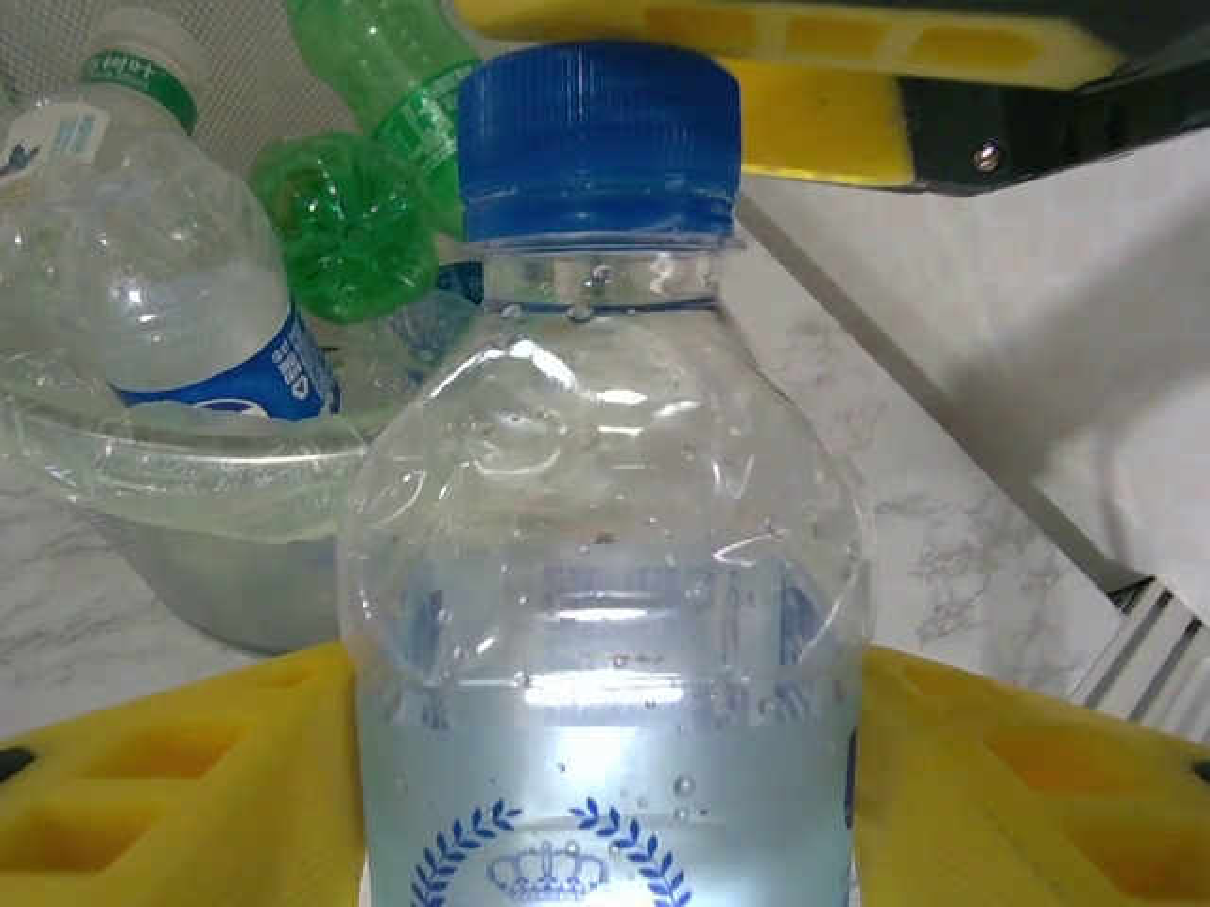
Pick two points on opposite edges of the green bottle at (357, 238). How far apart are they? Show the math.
Actual size ≈ 5.9 cm
Edges: (318, 136), (387, 314)
Size in pixels = √((387 - 318)² + (314 - 136)²) = 191 px
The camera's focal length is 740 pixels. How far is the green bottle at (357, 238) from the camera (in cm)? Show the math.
Depth = focal length · actual size / size in pixels = 740 · 5.9 / 191 = 22.9 cm
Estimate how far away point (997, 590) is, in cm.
58.0
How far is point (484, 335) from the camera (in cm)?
9.0
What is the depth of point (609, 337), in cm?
8.4
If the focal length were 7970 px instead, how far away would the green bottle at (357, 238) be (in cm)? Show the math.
Depth = focal length · actual size / size in pixels = 7970 · 5.9 / 191 = 246.2 cm
